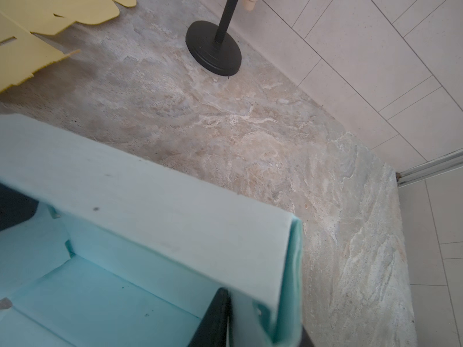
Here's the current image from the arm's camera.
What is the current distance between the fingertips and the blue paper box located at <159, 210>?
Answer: About 5.6 centimetres from the blue paper box located at <159, 210>.
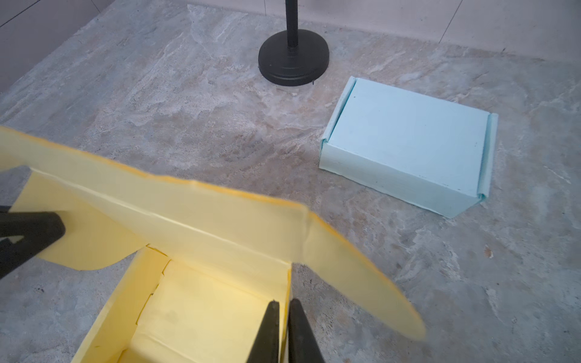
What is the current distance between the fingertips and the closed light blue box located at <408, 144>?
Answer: About 20.1 centimetres from the closed light blue box located at <408, 144>.
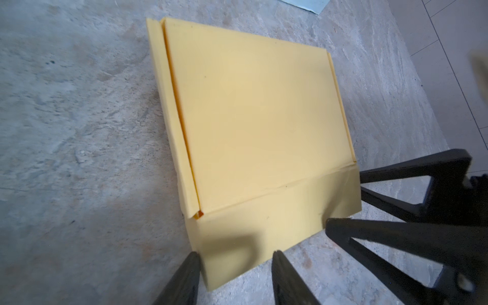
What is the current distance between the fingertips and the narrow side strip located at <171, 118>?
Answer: About 7.9 centimetres from the narrow side strip located at <171, 118>.
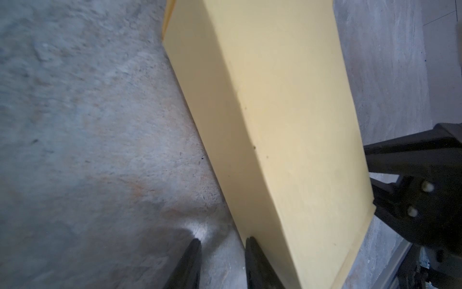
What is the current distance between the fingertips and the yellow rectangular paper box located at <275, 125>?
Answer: About 7.0 centimetres from the yellow rectangular paper box located at <275, 125>.
